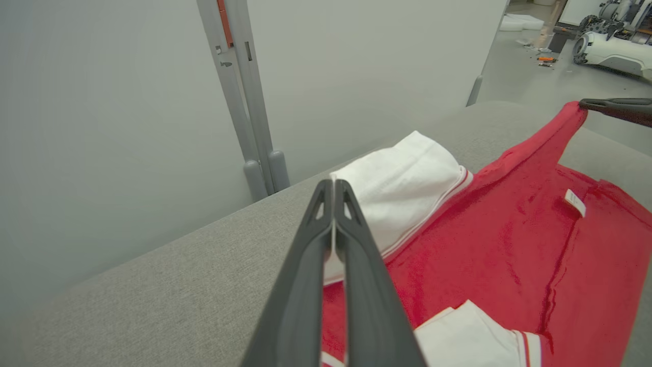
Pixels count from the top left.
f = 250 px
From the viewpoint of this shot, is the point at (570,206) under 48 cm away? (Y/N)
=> Y
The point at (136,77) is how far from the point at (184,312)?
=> 38.5 cm
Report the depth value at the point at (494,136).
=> 48.6 cm
